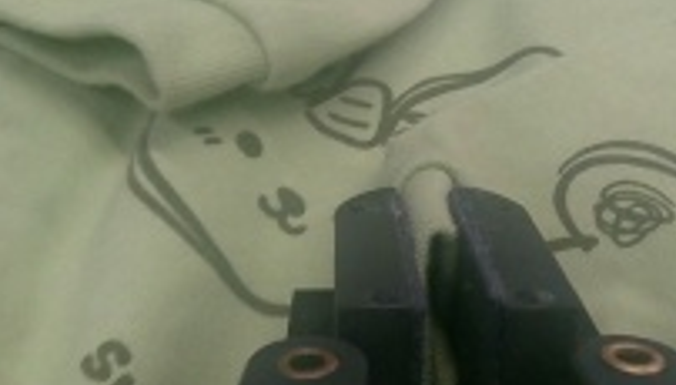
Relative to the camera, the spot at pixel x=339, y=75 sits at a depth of 15.0 centimeters.
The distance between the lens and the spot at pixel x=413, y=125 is 13.9 centimeters.
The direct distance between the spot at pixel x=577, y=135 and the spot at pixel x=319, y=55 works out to 5.0 centimeters.
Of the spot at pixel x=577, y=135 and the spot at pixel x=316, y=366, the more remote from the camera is the spot at pixel x=577, y=135.
